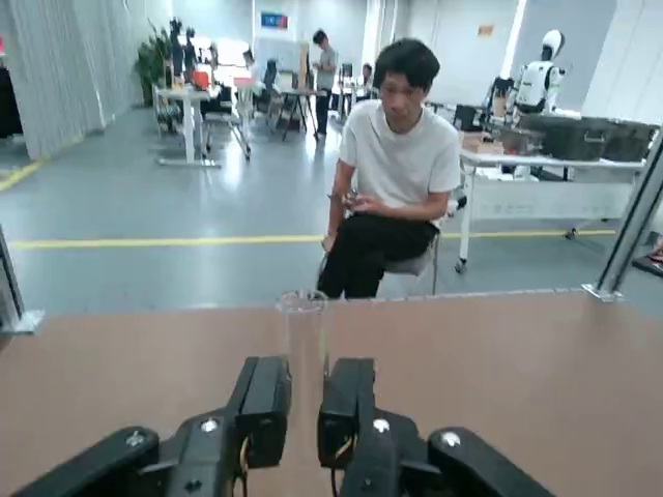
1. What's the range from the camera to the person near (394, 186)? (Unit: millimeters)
1515
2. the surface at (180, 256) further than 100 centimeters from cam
yep
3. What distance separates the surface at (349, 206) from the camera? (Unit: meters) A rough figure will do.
1.44
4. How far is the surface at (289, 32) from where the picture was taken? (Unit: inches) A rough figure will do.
233
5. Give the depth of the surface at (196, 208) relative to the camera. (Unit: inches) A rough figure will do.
125
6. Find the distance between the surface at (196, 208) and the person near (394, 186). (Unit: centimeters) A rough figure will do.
213
